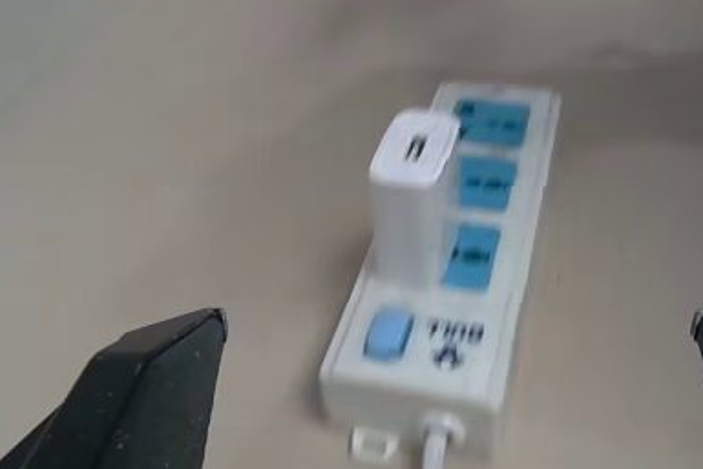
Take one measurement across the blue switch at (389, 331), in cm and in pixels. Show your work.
Real size ≈ 1.6 cm
Edge pixels: (380, 360), (397, 308)
Size in the image = √((397 - 380)² + (360 - 308)²) = 55 px
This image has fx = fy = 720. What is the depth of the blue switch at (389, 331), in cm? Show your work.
Depth = focal length · real size / size in the image = 720 · 1.6 / 55 = 20.9 cm
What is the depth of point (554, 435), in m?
0.216
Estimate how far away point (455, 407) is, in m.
0.199
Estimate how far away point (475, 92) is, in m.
0.285
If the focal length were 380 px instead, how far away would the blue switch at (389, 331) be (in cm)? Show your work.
Depth = focal length · real size / size in the image = 380 · 1.6 / 55 = 11.1 cm
